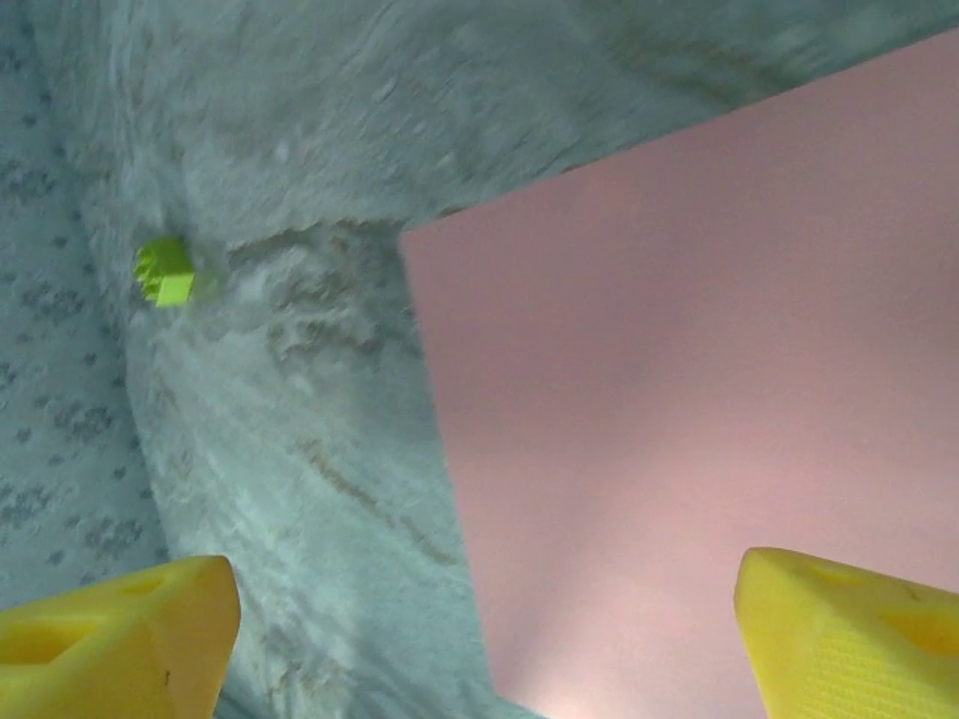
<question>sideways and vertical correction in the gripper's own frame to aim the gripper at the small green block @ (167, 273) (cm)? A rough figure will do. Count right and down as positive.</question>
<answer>-20, 4</answer>
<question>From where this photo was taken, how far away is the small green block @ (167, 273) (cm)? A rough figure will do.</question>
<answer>37</answer>
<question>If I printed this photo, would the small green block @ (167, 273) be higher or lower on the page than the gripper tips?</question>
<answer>higher</answer>
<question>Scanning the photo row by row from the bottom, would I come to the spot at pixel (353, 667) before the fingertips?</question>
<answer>yes</answer>
